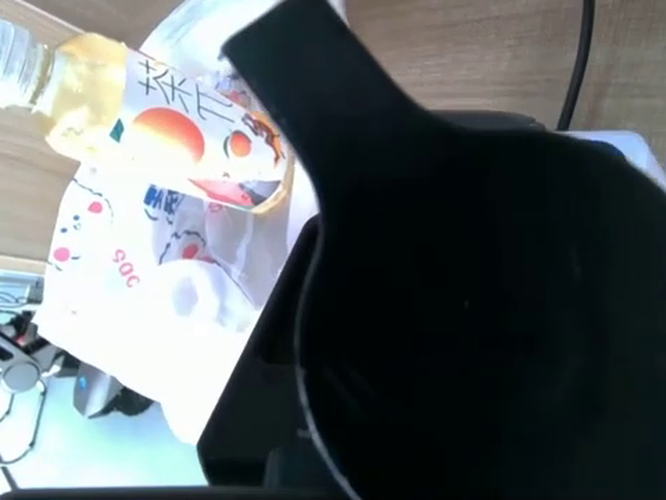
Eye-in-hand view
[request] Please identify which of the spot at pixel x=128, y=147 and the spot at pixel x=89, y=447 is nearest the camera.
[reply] the spot at pixel x=128, y=147
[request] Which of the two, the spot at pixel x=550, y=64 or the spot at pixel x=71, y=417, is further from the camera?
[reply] the spot at pixel x=71, y=417
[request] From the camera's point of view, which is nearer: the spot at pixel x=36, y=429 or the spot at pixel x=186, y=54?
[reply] the spot at pixel x=186, y=54
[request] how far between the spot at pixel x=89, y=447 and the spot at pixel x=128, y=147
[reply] 2.127 m
